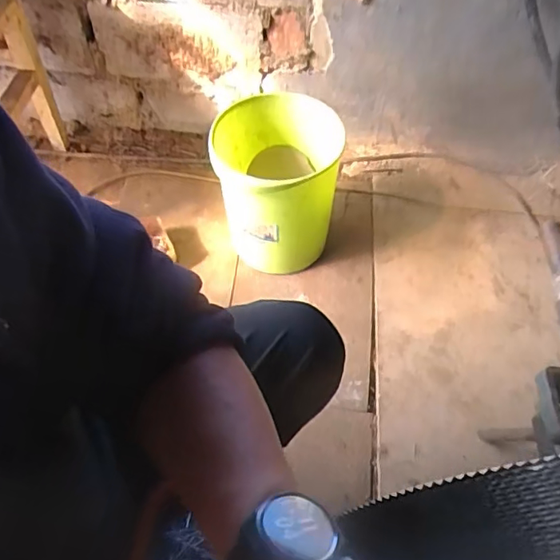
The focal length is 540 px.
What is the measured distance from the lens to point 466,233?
3.801 feet

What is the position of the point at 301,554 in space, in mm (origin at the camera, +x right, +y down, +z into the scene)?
(11, 142, 275)

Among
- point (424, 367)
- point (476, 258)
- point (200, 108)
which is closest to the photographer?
point (424, 367)

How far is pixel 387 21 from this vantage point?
3.366 ft

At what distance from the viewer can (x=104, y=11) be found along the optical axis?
1081 millimetres

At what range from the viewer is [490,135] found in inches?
46.91

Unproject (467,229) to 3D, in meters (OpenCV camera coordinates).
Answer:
(0.410, -0.110, 1.167)

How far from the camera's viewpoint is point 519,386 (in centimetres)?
94.8

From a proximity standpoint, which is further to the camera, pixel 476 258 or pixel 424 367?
pixel 476 258

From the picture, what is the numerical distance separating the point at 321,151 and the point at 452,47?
342 mm

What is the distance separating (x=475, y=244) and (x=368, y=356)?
1.192 feet

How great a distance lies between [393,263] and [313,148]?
27.8 centimetres

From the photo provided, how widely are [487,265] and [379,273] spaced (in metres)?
0.246

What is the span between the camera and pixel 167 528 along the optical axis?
481mm

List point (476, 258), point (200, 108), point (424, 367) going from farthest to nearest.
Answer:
point (200, 108) → point (476, 258) → point (424, 367)

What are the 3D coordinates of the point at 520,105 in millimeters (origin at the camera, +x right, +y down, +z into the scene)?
(509, -368, 1136)

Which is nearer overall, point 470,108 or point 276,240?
point 276,240

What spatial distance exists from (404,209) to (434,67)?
296 millimetres

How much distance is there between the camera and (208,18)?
107.2 centimetres

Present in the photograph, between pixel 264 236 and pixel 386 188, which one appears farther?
pixel 386 188

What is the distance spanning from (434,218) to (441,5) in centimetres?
41.3

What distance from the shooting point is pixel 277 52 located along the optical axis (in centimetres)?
111.9

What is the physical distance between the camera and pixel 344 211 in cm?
121.1
